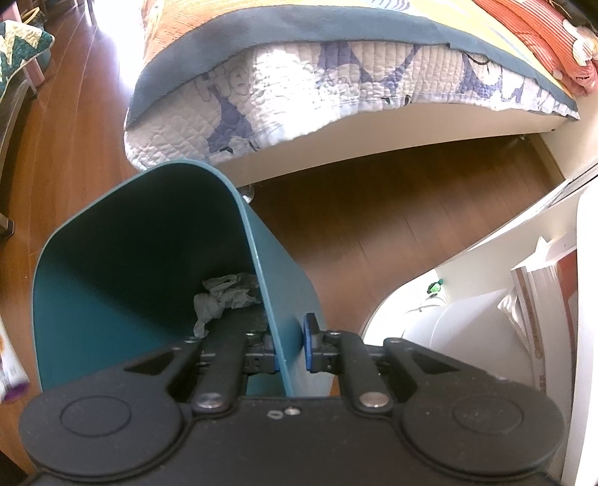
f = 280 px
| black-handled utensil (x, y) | Not visible. |
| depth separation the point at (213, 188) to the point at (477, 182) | 55.2 centimetres. |
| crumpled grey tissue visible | Yes. |
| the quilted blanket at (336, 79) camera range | 20.6 centimetres. |
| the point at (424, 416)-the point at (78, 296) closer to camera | The point at (424, 416). |
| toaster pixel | Not visible. |
